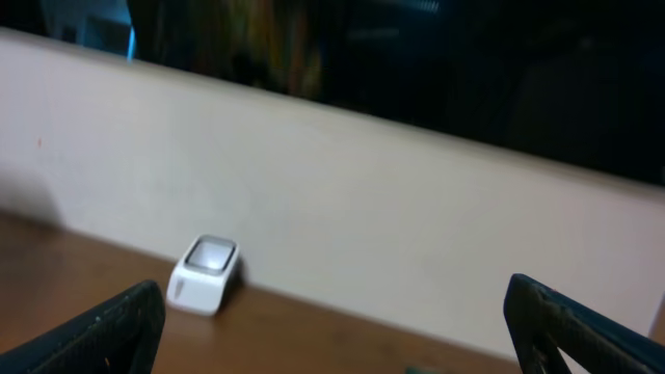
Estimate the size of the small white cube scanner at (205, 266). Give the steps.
Actual size ≈ 13.8 cm
Opposite edges: (186, 310), (219, 238)
Size in the image = √((219 - 186)² + (310 - 238)²) = 79 px
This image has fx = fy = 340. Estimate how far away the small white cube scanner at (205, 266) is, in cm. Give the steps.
Depth = focal length · actual size / size in the image = 340 · 13.8 / 79 = 59.4 cm
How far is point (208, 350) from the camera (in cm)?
48.4
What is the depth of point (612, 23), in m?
0.561
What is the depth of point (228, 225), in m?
0.675
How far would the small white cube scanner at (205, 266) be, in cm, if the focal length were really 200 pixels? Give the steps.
Depth = focal length · actual size / size in the image = 200 · 13.8 / 79 = 34.9 cm
